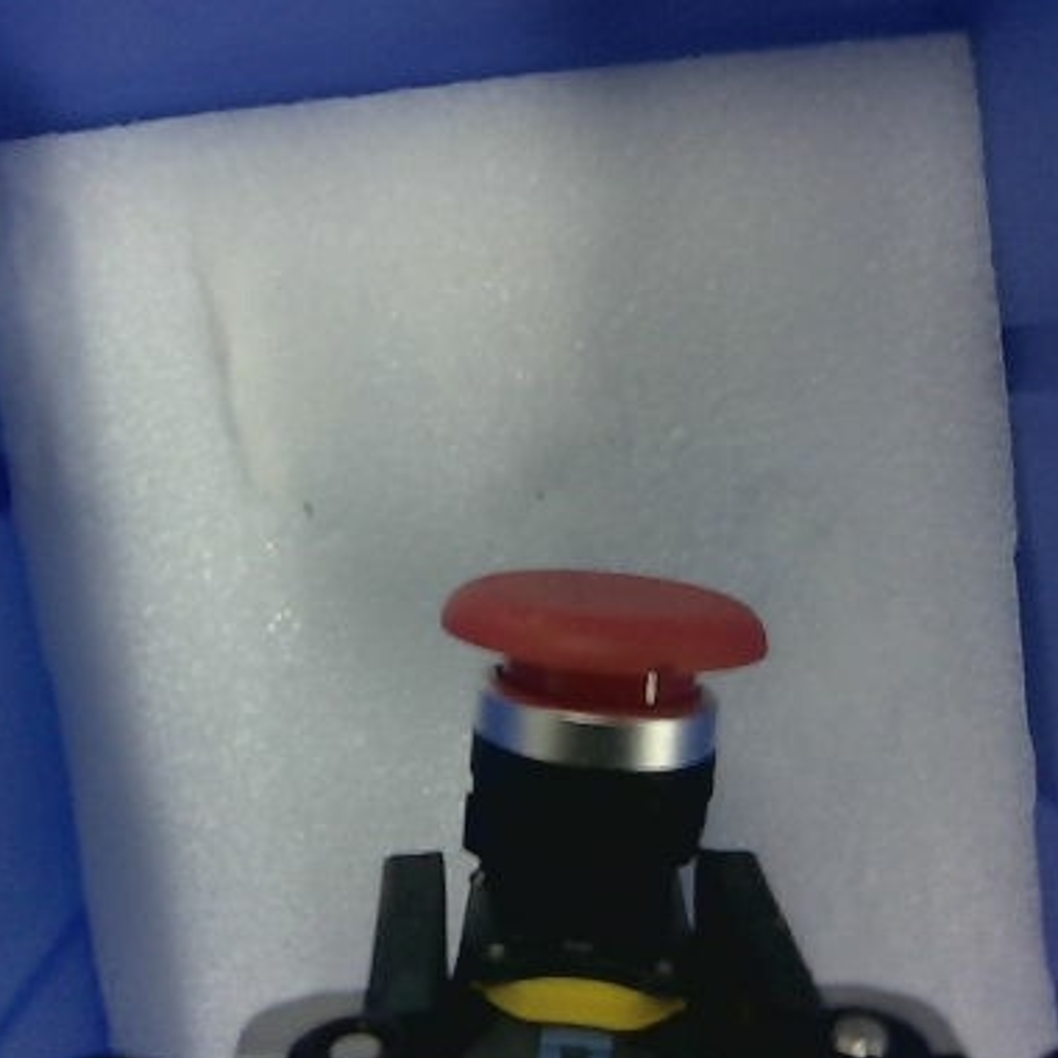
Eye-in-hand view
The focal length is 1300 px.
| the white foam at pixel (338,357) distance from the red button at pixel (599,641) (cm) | 10.1 |
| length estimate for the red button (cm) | 3.4 |
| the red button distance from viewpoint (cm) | 14.4 |
